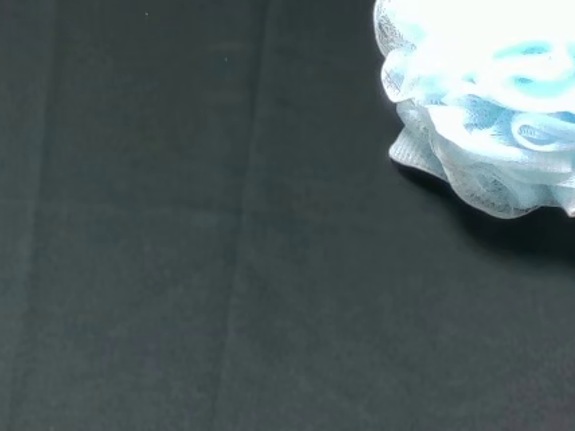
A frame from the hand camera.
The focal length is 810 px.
What's the depth of the pouf at pixel [529, 122] in this frame? Use a full sentence.
The depth of the pouf at pixel [529, 122] is 34.9 cm.
I want to know how far the point at [39, 360] is from the camera. Use a full sentence.
The point at [39, 360] sits 35.7 cm from the camera.
Checking: how far is the point at [344, 364] from my camera right now? Use a full sentence.
The picture puts the point at [344, 364] at a depth of 36.6 cm.
Please tell me the depth of the point at [402, 305] as seen from the camera. Use a full sentence.
By my estimate, the point at [402, 305] is 38.4 cm from the camera.
Report the depth value at the point at [316, 121]. Use a full sentence.
From where the picture was taken, the point at [316, 121] is about 43.7 cm away.
Tell me the distance between the camera and the point at [27, 74]. Use a full sentence.
In this image, the depth of the point at [27, 74] is roughly 44.1 cm.
What's the distance to the point at [444, 226] from the camera position? Use a full sentence.
In this image, the depth of the point at [444, 226] is roughly 40.8 cm.
